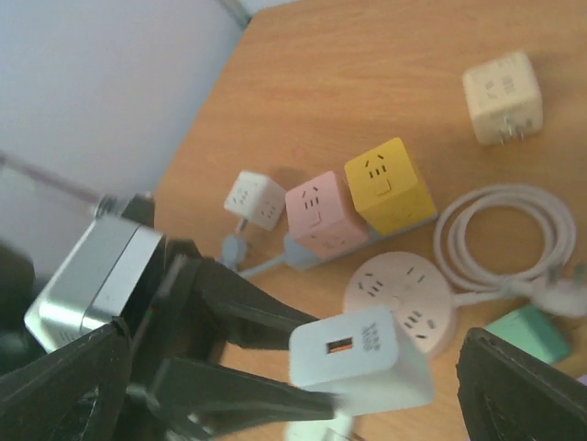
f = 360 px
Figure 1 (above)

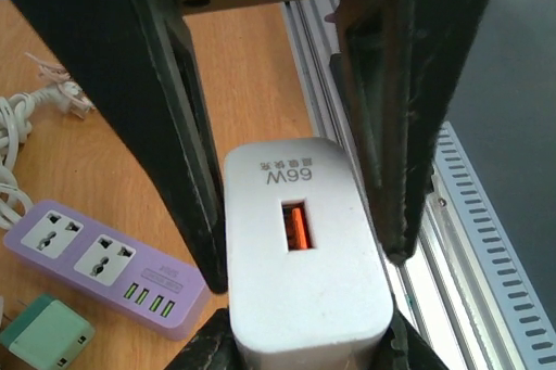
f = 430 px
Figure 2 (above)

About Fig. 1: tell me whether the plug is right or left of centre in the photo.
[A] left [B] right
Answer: B
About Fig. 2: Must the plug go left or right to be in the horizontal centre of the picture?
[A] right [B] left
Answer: A
